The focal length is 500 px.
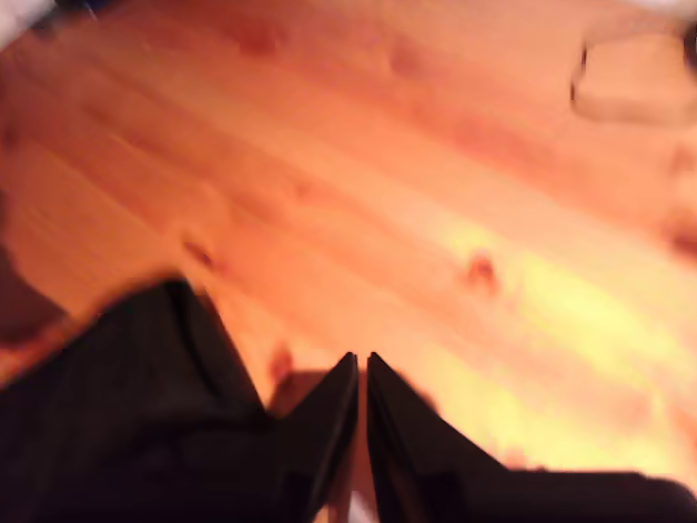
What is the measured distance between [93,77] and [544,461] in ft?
1.756

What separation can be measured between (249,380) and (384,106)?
265 mm

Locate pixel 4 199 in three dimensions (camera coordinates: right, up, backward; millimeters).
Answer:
(-305, 55, -452)

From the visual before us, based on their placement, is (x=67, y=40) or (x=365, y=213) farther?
(x=67, y=40)

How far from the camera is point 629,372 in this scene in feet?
1.036

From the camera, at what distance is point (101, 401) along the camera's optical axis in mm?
326

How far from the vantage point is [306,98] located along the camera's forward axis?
468 mm

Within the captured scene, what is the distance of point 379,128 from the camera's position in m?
0.440

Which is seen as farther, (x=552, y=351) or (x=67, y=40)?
(x=67, y=40)

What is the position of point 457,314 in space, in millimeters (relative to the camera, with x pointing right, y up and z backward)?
(76, -37, -348)

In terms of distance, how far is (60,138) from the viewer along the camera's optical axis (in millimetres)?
484

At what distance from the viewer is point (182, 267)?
1.297 feet

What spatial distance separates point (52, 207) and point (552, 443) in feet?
1.413

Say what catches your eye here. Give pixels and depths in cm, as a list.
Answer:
- shorts (113, 405): 32.4 cm

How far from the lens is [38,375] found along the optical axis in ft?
1.117

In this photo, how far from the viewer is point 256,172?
1.417 feet

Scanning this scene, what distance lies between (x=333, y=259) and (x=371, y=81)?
0.621 feet
